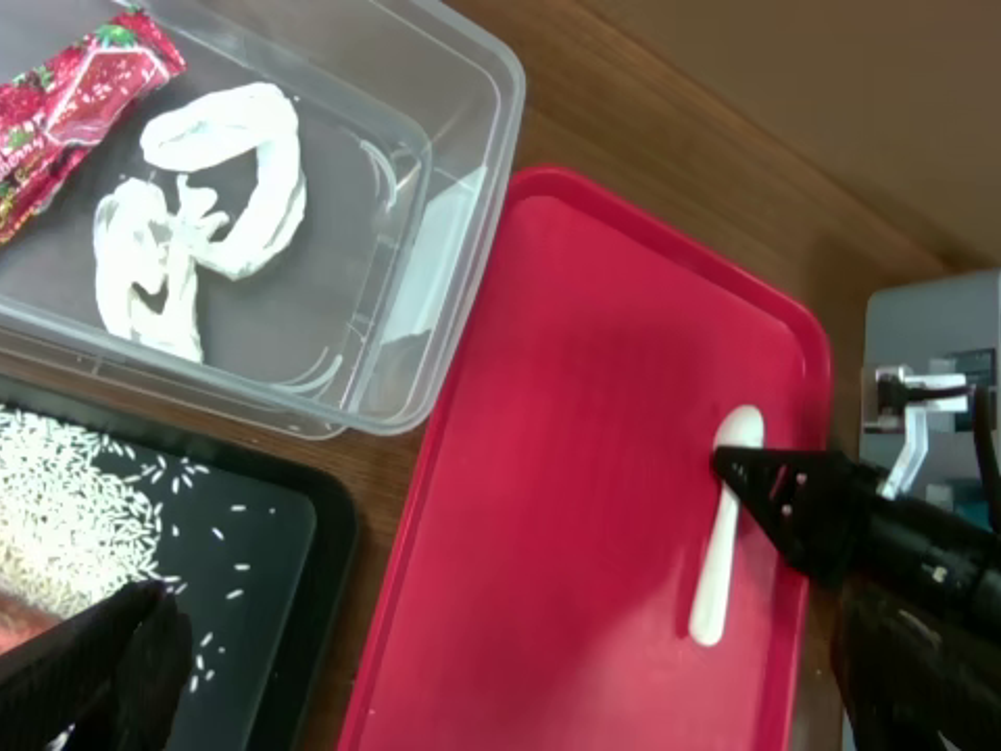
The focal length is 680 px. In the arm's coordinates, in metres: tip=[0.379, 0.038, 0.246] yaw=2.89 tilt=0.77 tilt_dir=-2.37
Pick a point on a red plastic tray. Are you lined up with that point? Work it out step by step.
Red plastic tray: at (534, 656)
Spot straight below the gripper: (260, 533)
Gap right in the image ≈ 0.151 m
Gap up in the image ≈ -0.070 m
Image right, in the arm's axes = (cos(yaw), sin(yaw)) = (cos(2.89), sin(2.89)) = (-0.969, 0.249)
Image up, in the arm's axes = (-sin(yaw), cos(yaw)) = (-0.249, -0.969)
Move = gap right × image right + gap up × image up = 0.151 × (-0.969, 0.249) + (-0.070) × (-0.249, -0.969) = (-0.129, 0.105) m
Target = tip + move = (0.379, 0.038) + (-0.129, 0.105) = (0.250, 0.143) m
Distance to move = √((-0.129)² + 0.105²) = 0.166 m
Lined up (within 0.02 m)? 0.166 ≥ 0.02, so no
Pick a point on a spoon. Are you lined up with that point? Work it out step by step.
Spoon: at (743, 426)
Spot straight below the gripper: (260, 533)
Gap right in the image ≈ 0.310 m
Gap up in the image ≈ 0.068 m
Image right, in the arm's axes = (cos(yaw), sin(yaw)) = (cos(2.89), sin(2.89)) = (-0.969, 0.249)
Image up, in the arm's axes = (-sin(yaw), cos(yaw)) = (-0.249, -0.969)
Move = gap right × image right + gap up × image up = 0.310 × (-0.969, 0.249) + 0.068 × (-0.249, -0.969) = (-0.317, 0.011) m
Target = tip + move = (0.379, 0.038) + (-0.317, 0.011) = (0.062, 0.049) m
Distance to move = √((-0.317)² + 0.011²) = 0.317 m
Lined up (within 0.02 m)? 0.317 ≥ 0.02, so no
